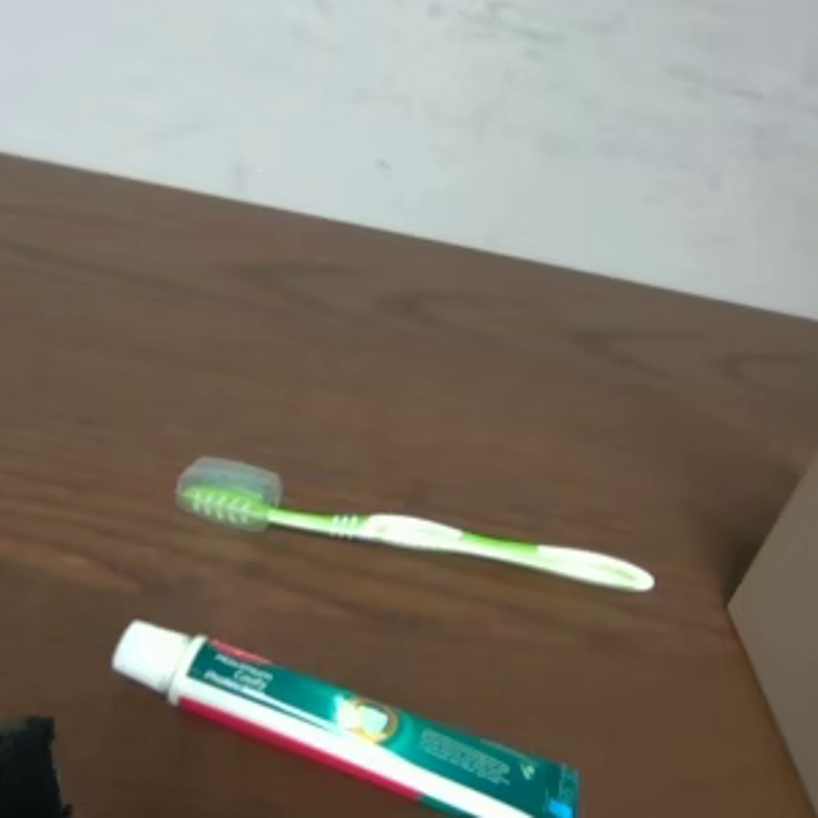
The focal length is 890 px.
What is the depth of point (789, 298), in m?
0.64
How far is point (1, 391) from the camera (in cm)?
36.7
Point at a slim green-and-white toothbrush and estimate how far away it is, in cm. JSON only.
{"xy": [230, 492], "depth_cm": 33.3}
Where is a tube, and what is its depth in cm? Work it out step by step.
Position in the image: (462, 773)
Opposite edges: (338, 768), (366, 700)
Apparent size = sqrt((366 - 338)**2 + (768 - 700)**2) = 74 px
Real size ~ 2.0 cm
Depth = focal length * real size / apparent size = 890 * 2.0 / 74 = 24.1 cm
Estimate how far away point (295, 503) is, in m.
0.35
